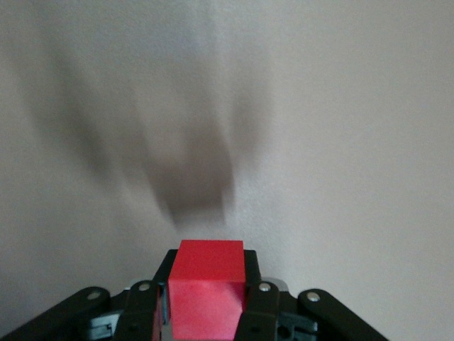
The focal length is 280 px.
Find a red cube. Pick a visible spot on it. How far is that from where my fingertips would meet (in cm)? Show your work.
Where the fingertips would meet: pixel (211, 277), depth: about 16.4 cm
Red cube: pixel (207, 294), depth: about 11.5 cm
Forward = object depth - fingertip depth = 11.5 - 16.4 = -4.9 cm
Right of the fingertips: about 0.1 cm
Down from the fingertips: about -1.1 cm
Straight-line distance = sqrt(forward^2 + right^2 + down^2) = sqrt((-4.9)^2 + 0.1^2 + (-1.1)^2) = 5.0 cm
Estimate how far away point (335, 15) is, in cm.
15.6
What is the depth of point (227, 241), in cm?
14.2
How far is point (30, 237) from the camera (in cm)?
18.5
